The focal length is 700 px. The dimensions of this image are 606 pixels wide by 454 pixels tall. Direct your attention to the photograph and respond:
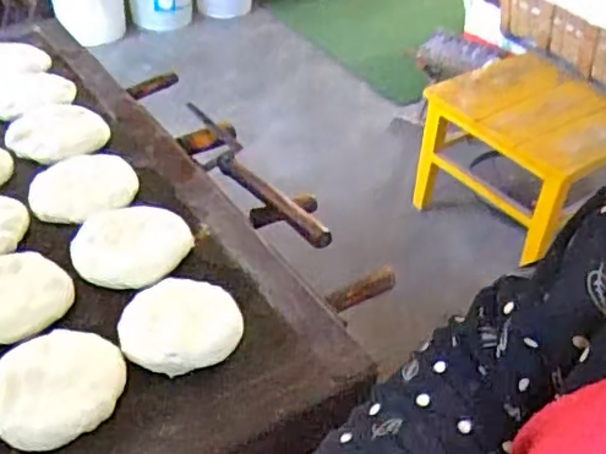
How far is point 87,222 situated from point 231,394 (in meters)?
0.291

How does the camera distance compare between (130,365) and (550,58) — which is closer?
(130,365)

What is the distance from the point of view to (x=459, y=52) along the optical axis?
2.577m

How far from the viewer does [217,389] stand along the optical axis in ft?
2.135

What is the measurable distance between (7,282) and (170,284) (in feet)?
0.533

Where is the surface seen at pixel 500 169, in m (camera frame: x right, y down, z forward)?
(0.624, -0.182, 2.184)

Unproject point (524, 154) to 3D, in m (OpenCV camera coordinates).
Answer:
(0.583, -0.190, 1.814)

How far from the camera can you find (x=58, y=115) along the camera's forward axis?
3.225 feet

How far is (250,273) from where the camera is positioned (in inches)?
30.03

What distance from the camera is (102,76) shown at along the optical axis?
1105mm

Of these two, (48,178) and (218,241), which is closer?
(218,241)

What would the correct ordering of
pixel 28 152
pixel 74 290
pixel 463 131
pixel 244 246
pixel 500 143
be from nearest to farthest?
pixel 74 290
pixel 244 246
pixel 28 152
pixel 500 143
pixel 463 131

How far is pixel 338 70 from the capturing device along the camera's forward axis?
8.736 ft

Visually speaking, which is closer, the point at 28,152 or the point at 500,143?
the point at 28,152

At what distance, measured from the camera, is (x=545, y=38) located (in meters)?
2.114

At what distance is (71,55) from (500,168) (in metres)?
1.428

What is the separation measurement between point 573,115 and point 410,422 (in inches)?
70.51

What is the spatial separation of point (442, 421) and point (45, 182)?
672 mm

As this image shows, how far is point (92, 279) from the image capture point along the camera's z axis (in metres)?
0.759

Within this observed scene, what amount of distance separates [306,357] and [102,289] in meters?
0.236

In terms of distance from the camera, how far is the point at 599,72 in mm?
1997

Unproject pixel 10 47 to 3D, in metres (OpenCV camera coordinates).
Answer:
(-0.480, -0.296, 1.156)

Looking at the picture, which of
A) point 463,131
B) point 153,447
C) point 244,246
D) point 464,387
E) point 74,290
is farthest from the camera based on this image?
point 463,131
